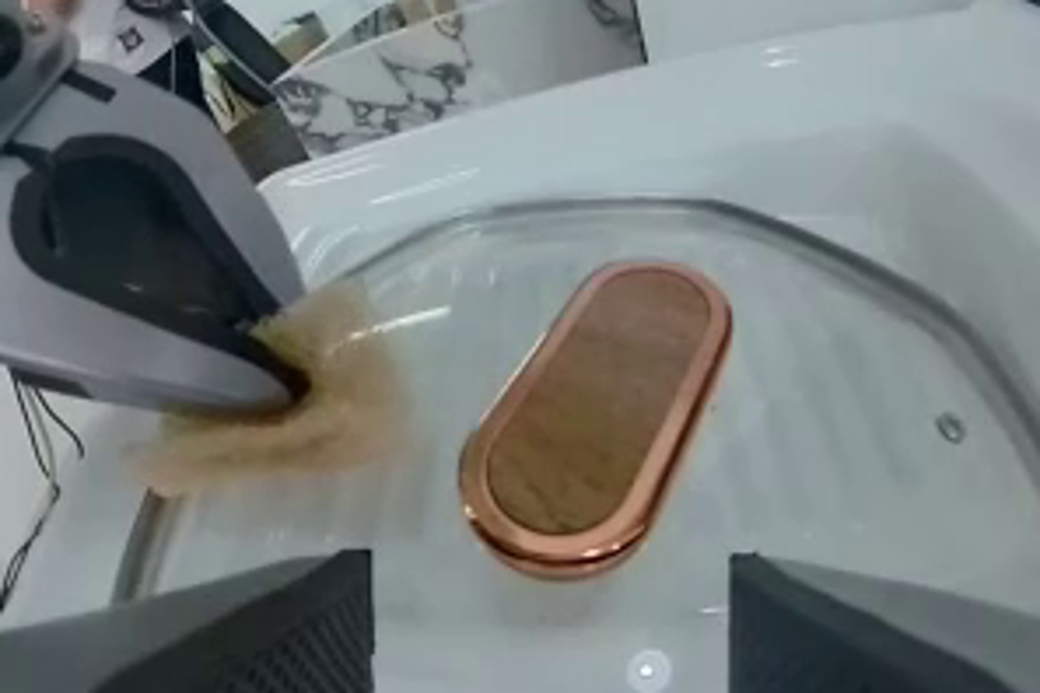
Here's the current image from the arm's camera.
Q1. Would you mind estimating how wide the knob @ (x=600, y=414) is?
A1. 0.04m

